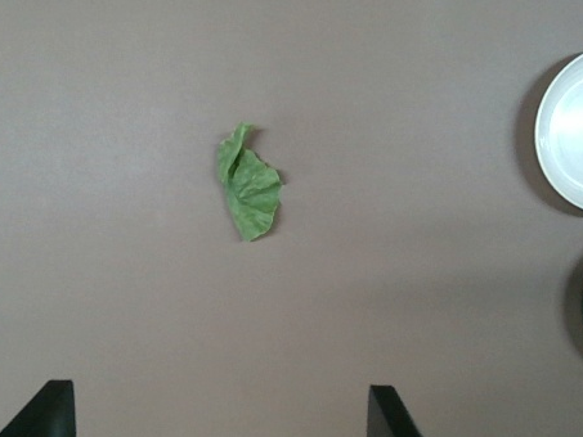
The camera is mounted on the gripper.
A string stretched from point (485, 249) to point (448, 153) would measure 5.0 inches.
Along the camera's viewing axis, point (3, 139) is 23.4 inches out.
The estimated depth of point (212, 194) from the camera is 24.1 inches.
